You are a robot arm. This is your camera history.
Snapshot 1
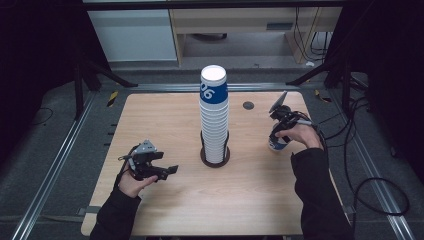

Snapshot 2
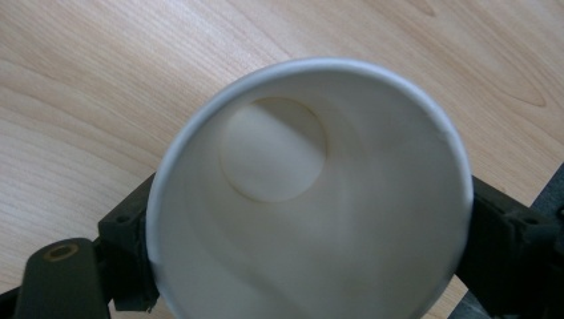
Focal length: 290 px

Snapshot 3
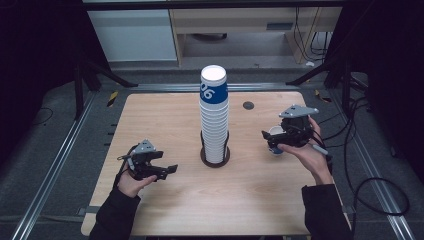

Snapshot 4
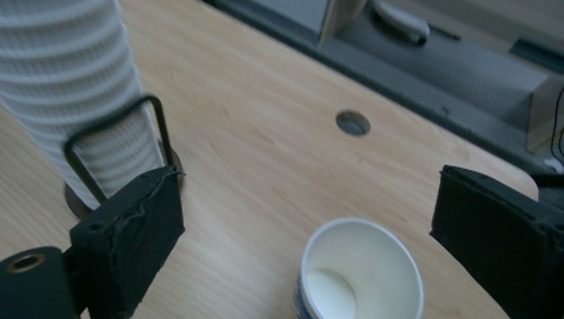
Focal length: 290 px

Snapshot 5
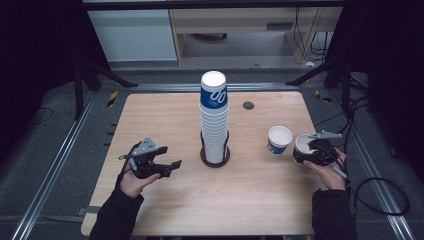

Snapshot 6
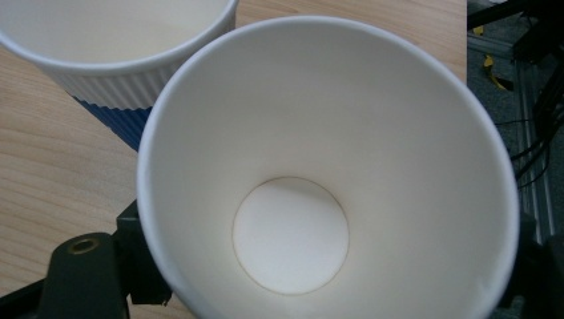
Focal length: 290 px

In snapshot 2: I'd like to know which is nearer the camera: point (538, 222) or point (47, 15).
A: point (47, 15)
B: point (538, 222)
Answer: B
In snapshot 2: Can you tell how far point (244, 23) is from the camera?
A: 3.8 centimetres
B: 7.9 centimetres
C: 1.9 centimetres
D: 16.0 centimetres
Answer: D
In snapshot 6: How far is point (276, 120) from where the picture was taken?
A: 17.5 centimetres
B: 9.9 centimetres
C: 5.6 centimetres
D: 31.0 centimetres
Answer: B
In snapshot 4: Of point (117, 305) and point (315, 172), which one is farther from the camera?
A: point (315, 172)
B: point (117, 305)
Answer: A
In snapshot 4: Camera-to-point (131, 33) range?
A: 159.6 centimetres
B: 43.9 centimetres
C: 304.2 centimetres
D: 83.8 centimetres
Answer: B
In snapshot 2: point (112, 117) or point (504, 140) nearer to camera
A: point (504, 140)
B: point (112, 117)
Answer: B
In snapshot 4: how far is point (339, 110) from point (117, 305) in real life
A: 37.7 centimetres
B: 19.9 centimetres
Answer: A
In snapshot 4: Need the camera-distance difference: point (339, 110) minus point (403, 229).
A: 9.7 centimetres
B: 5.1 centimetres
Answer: A
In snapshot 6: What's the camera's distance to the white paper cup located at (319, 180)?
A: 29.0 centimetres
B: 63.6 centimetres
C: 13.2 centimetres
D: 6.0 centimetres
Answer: C
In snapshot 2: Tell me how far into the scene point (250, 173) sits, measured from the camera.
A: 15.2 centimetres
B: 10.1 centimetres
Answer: A
